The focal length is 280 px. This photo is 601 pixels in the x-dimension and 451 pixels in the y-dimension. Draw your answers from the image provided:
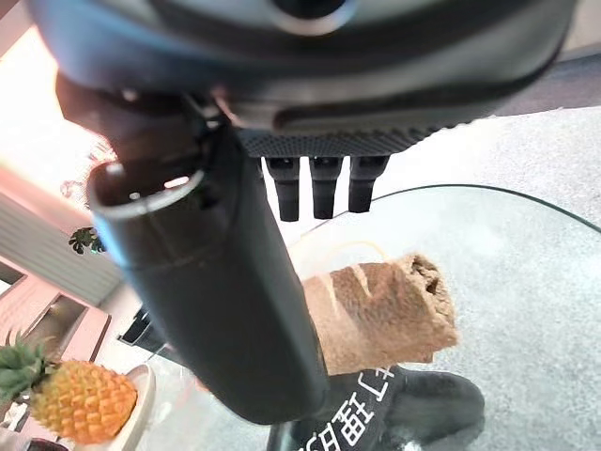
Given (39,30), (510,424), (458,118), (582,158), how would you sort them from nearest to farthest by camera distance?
(39,30) → (458,118) → (510,424) → (582,158)

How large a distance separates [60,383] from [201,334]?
1.645ft

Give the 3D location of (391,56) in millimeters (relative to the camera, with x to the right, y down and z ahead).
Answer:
(15, -28, 45)

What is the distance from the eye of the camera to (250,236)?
0.061 meters

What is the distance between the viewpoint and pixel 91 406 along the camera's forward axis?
410 millimetres

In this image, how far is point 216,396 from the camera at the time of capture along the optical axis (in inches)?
3.55

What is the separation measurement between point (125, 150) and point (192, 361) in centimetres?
5.2

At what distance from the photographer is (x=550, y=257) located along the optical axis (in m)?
0.529

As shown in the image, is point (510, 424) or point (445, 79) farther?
point (510, 424)

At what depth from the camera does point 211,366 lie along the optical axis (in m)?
0.074

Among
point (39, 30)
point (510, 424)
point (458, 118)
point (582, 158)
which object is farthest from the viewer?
point (582, 158)

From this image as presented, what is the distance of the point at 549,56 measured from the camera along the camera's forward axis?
51mm

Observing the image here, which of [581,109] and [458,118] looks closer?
[458,118]

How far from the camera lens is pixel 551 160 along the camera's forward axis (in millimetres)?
656

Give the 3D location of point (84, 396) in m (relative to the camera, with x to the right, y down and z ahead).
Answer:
(-0.308, 0.233, 0.411)

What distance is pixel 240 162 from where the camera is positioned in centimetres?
5.9

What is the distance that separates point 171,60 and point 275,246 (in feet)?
0.136

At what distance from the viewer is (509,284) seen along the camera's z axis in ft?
1.796

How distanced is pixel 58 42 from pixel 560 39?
82mm

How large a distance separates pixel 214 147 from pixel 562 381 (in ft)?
1.846

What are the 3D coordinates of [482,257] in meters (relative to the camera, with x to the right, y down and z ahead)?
(0.404, 0.052, 0.627)

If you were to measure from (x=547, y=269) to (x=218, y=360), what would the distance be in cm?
65.3
